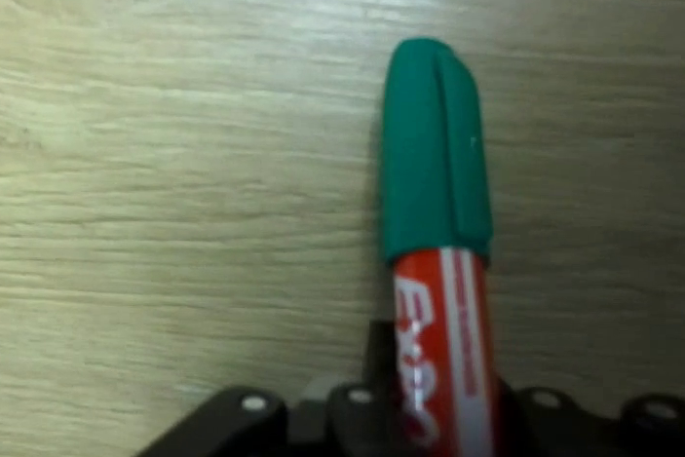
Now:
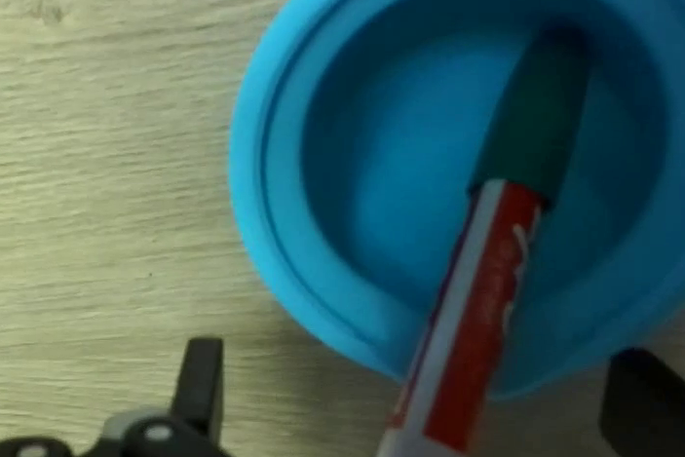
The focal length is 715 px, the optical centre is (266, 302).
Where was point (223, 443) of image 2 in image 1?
out of view
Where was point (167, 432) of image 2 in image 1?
on the gripper
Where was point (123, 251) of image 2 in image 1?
out of view
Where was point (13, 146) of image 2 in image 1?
out of view
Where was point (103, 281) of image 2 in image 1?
out of view
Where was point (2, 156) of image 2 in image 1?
out of view
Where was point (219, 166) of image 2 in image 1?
out of view
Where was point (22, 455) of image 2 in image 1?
on the gripper
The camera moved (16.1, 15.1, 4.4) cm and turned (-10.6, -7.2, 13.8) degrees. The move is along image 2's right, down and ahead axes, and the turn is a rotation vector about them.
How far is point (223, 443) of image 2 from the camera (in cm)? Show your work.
Same point in image 1: out of view, so can't triangulate
Depth ≈ 29.3 cm
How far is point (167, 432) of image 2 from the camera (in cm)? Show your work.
Same point in image 1: it moves with the camera, so can't triangulate
Depth ≈ 11.5 cm
